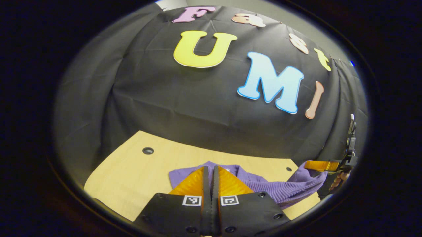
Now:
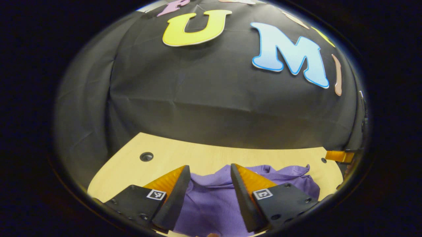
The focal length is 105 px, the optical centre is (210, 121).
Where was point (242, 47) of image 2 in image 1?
[234, 77]
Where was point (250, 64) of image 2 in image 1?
[235, 91]
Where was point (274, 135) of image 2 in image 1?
[245, 144]
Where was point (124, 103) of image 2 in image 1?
[127, 103]
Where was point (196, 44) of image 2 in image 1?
[200, 68]
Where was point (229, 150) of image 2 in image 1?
[210, 152]
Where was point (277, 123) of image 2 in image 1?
[248, 136]
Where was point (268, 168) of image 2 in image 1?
[238, 166]
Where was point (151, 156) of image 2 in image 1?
[151, 151]
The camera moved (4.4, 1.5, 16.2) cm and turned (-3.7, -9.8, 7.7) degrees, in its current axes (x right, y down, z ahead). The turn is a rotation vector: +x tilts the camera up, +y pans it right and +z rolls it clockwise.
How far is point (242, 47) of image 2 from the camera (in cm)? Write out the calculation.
Match in image 1: (234, 77)
Lens distortion: too large to triangulate
Estimated depth ~ 30.1 cm
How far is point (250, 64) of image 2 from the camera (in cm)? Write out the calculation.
Match in image 1: (235, 91)
Lens distortion: too large to triangulate
Estimated depth ~ 32.2 cm
